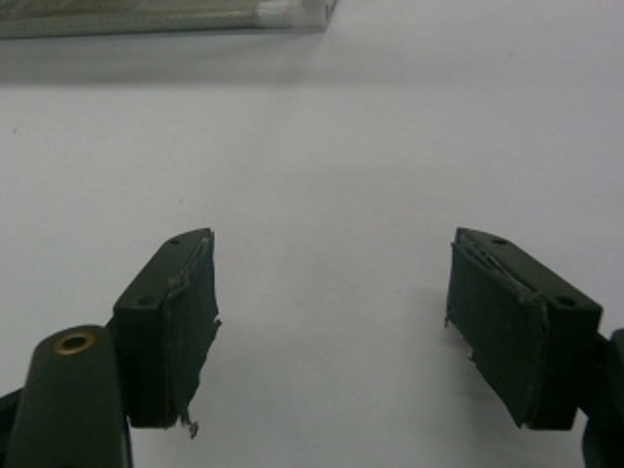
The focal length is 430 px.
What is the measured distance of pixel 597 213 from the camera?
0.127m

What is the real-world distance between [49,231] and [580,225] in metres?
0.181

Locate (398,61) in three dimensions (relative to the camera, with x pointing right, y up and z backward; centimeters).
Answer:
(3.6, 7.3, -18.0)

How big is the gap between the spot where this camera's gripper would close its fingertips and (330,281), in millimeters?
17

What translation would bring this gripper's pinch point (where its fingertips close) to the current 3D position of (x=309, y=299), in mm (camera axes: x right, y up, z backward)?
(-5, -13, -13)

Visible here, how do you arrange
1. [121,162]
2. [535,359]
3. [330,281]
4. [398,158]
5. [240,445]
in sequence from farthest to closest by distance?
[121,162]
[398,158]
[330,281]
[240,445]
[535,359]

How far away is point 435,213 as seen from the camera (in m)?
0.136

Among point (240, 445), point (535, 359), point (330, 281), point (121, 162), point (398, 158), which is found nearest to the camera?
point (535, 359)

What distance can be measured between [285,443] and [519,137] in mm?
123

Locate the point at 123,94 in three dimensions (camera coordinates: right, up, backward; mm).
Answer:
(-90, 67, -199)

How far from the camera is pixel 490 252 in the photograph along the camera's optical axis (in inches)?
3.23

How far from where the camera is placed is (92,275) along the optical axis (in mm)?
143

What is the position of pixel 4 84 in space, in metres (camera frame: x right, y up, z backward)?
(-0.167, 0.081, -0.222)

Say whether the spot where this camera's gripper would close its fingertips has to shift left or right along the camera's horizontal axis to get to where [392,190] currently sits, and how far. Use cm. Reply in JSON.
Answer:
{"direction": "right", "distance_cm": 2.3}

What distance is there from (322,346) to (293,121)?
0.092m

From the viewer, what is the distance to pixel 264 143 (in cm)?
16.5

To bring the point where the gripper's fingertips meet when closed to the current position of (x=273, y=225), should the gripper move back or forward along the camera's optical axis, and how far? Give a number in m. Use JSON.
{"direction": "forward", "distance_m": 0.030}

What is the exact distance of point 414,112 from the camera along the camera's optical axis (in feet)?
0.530

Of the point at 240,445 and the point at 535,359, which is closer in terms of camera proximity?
the point at 535,359

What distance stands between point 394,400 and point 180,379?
0.058 m

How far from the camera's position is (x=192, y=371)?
3.13 inches

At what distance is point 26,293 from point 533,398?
15.4cm

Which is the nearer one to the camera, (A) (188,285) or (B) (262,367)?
(A) (188,285)

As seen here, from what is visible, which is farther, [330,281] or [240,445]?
[330,281]

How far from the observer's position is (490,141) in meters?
0.148

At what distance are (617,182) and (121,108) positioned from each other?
0.196m

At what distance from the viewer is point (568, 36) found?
0.564ft
